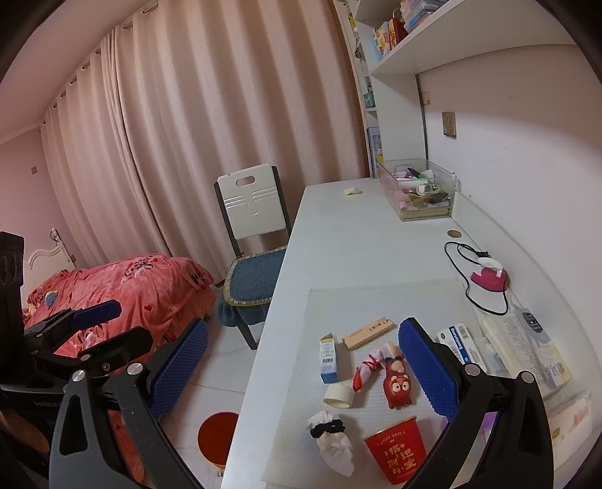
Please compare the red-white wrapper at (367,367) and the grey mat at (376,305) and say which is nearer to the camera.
The red-white wrapper.
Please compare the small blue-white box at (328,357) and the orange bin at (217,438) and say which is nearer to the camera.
The small blue-white box.
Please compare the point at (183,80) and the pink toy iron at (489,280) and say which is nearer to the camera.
The pink toy iron at (489,280).
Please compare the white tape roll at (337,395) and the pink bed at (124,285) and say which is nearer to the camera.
The white tape roll.
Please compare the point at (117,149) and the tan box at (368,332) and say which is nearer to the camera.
The tan box at (368,332).
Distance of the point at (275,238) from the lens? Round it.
154 cm.
